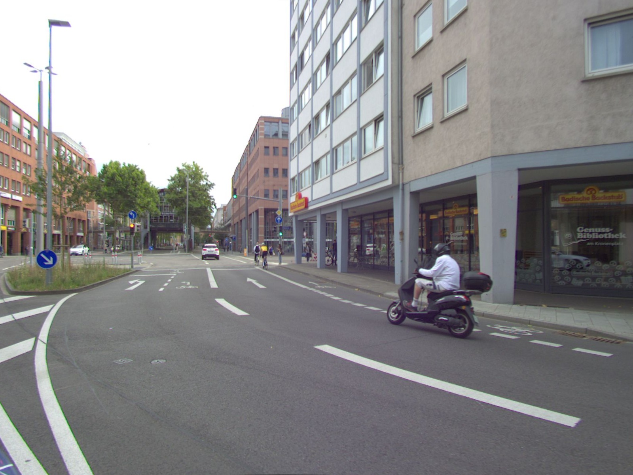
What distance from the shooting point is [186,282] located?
670 inches

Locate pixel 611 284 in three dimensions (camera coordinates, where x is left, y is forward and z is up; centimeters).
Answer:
(-836, 1195, -128)

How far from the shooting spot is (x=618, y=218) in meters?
18.4

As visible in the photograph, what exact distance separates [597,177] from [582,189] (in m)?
2.56

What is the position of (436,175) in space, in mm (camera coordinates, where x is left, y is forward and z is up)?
(-3829, 13022, 1940)

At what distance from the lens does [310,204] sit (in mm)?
25762

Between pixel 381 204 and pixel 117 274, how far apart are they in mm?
14109

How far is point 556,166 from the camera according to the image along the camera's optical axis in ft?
33.2

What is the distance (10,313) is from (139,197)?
65.6 metres

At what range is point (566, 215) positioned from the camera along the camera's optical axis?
47.0 ft

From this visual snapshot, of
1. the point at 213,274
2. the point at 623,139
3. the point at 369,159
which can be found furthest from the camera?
the point at 213,274

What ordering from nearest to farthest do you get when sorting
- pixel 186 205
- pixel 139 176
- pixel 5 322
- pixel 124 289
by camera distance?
pixel 5 322
pixel 124 289
pixel 139 176
pixel 186 205

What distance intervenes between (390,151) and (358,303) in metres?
6.53

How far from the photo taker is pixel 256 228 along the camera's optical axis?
63.3 metres

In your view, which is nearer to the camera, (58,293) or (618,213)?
(58,293)

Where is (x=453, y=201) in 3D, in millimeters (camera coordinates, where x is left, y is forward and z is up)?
(-5689, 17022, 1473)

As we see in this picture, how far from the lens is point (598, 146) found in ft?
31.4

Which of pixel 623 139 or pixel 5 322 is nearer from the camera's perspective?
pixel 5 322

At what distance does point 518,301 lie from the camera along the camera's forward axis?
649 centimetres

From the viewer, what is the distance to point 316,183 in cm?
2500

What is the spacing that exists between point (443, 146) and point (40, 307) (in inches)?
475

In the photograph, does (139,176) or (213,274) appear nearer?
(213,274)

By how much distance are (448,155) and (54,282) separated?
13.0 meters
